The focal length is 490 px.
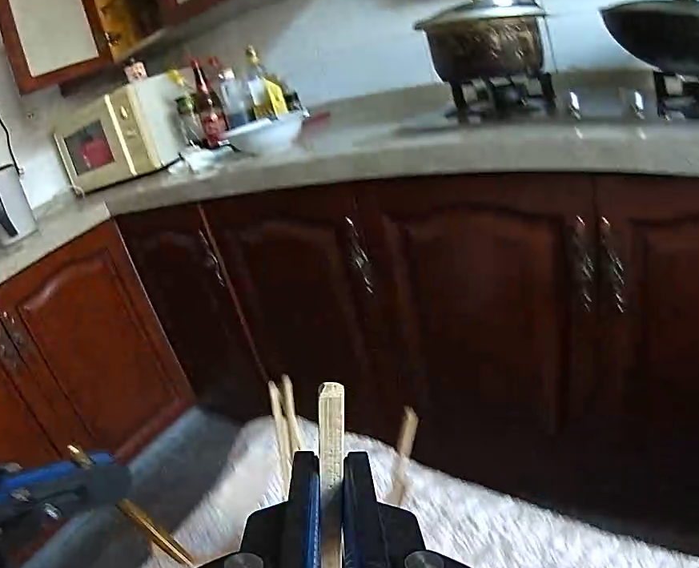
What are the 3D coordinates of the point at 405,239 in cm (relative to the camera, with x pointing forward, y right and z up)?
(83.2, 9.5, 7.6)

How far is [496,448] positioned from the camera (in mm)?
953

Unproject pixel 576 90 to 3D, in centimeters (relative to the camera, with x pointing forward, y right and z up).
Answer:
(92.5, 48.7, 42.4)

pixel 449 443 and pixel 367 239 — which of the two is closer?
pixel 367 239

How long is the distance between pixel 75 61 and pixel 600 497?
1828 mm

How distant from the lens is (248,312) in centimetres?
115.8

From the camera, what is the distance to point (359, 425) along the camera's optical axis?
45.66 inches

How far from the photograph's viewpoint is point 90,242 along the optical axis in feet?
3.960

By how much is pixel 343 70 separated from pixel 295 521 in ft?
4.612

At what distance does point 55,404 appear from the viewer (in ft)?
3.699

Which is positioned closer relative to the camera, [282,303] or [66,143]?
[282,303]

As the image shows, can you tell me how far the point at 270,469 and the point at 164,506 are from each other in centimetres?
93.2

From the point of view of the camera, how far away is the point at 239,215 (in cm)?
100.7

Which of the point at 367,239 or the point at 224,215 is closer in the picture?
the point at 367,239

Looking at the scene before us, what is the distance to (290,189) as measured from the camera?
0.903 m

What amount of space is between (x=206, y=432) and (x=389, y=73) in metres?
1.222

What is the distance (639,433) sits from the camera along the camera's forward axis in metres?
0.740
